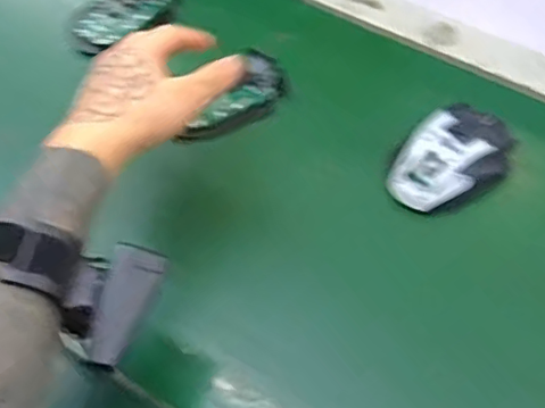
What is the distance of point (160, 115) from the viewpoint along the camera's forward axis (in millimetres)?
405

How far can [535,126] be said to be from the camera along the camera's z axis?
0.543 metres

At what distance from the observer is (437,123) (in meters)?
0.510

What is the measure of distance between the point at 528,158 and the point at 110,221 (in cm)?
34.8

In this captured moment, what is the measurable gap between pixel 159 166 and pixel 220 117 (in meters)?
0.068

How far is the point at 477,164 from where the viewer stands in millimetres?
495

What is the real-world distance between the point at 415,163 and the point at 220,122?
0.176 m

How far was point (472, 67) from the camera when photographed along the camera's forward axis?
23.30 inches

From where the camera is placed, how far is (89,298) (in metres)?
0.356

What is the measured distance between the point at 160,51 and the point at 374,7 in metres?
0.291

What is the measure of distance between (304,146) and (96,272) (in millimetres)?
246

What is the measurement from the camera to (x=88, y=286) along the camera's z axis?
35.9cm

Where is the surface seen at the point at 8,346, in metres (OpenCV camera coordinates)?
(-0.122, 0.066, 0.308)

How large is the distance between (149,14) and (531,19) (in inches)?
15.26

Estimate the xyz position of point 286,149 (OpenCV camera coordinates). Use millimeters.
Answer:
(13, -47, 556)

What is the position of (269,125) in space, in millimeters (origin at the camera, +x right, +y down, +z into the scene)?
(-1, -69, 566)

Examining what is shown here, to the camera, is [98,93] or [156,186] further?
[156,186]

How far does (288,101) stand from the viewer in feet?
1.890

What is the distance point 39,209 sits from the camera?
347 mm
